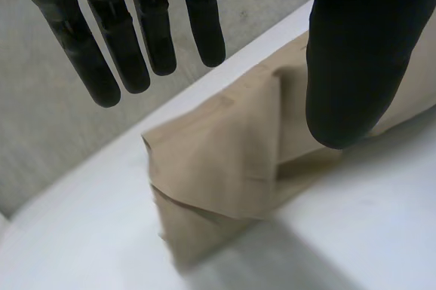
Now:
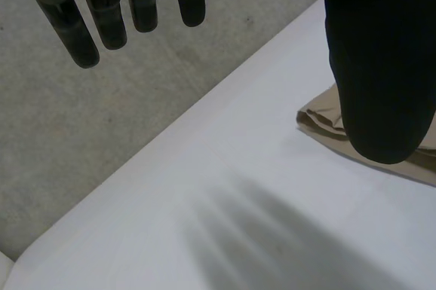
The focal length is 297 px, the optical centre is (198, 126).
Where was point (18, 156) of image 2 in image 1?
[18, 124]
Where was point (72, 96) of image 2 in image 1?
[71, 72]
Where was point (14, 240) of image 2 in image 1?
[9, 199]
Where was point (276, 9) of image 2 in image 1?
[270, 5]
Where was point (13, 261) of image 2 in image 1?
[7, 217]
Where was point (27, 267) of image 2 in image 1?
[23, 225]
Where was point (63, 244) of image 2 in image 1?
[58, 206]
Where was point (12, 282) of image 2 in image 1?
[9, 237]
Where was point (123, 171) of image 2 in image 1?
[115, 145]
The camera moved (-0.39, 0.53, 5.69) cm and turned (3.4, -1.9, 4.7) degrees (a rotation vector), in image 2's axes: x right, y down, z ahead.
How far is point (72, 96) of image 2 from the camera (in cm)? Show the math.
Match in image 1: (71, 72)
Lens distortion: small
Without the rotation = (71, 72) rotated by (-3.4, 1.9, -4.7) degrees = (80, 101)
Parallax in x = 80 - 72 = 8 px, too small to triangulate
Depth by eye ≈ 63.9 cm
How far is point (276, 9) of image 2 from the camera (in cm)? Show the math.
Match in image 1: (270, 5)
Lens distortion: small
Without the rotation = (270, 5) rotated by (-3.4, 1.9, -4.7) degrees = (269, 18)
Parallax in y = 18 - 9 = 9 px, too small to triangulate
Depth by eye ≈ 76.3 cm
